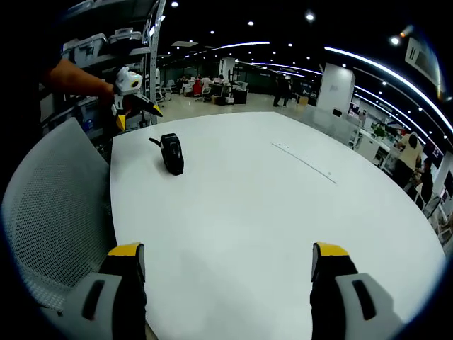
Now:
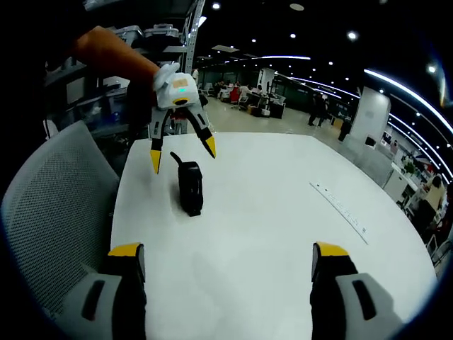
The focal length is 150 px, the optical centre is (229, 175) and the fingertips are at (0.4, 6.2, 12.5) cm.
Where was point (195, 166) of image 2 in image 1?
[173, 135]
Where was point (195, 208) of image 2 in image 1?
[178, 168]
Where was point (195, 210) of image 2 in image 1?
[178, 170]
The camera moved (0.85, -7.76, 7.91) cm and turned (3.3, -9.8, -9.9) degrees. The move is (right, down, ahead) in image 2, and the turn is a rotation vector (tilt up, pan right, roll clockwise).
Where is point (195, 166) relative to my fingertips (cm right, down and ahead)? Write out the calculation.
In image 1: (173, 135)
Lens distortion: too large to triangulate
Depth by eye ≈ 29.4 cm
Right of the camera = (x - centre x) × depth / focal length = (195 - 229) × 29.4 / 150 = -6.7 cm
Down from the camera = (y - centre y) × depth / focal length = (166 - 175) × 29.4 / 150 = -1.8 cm
Offset = (right, down, depth) - fingertips = (-6.7, -1.8, 29.4) - (0.4, 6.2, 12.5) = (-7.1, -8.0, 16.9) cm
Between the fingers? no
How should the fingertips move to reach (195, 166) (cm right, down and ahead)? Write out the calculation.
In image 1: (173, 135)
Lens distortion: too large to triangulate
Depth by eye ≈ 29.2 cm
Right of the camera ≈ -6.8 cm
Down from the camera ≈ -1.7 cm
Offset = (right, down, depth) - fingertips = (-6.8, -1.7, 29.2) - (0.4, 6.2, 12.5) = (-7.2, -7.9, 16.7) cm
Between the fingers? no
